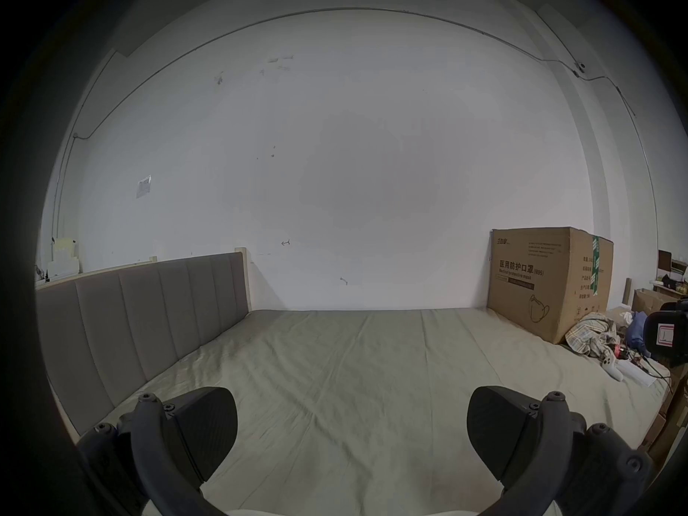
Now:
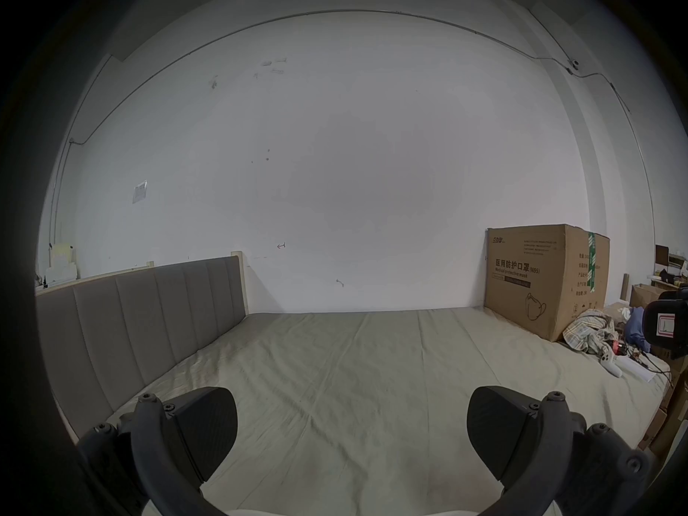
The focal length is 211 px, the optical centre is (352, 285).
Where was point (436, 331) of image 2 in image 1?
[439, 331]
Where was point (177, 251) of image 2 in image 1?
[180, 246]
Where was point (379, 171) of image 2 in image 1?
[385, 169]
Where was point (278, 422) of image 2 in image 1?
[281, 419]
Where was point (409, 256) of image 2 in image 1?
[414, 255]
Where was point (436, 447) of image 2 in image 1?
[439, 446]
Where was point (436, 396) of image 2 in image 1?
[439, 395]
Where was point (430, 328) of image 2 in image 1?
[434, 328]
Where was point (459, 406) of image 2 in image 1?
[462, 406]
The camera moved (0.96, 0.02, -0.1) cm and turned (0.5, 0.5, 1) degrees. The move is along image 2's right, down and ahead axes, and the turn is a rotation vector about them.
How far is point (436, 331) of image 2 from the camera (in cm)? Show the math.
Same point in image 1: (439, 331)
Lens distortion: small
With the camera's turn undone = (439, 331) rotated by (-0.5, -0.5, -1) degrees = (438, 331)
Shift in x = 438 − 436 = 2 px, too small to triangulate
Depth by eye ≈ 84.6 cm
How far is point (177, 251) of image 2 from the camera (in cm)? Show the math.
Same point in image 1: (180, 246)
Lens distortion: too large to triangulate
Depth by eye ≈ 112.4 cm
